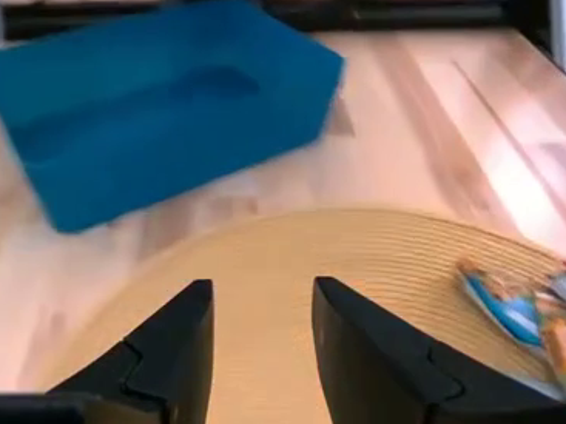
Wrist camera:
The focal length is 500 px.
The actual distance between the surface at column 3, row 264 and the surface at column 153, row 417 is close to 30.5 centimetres.
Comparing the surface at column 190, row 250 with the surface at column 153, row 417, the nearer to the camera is the surface at column 153, row 417.
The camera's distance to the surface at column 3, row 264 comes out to 30.6 centimetres.
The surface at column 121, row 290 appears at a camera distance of 29.7 centimetres.
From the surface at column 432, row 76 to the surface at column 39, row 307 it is 43.0 centimetres.
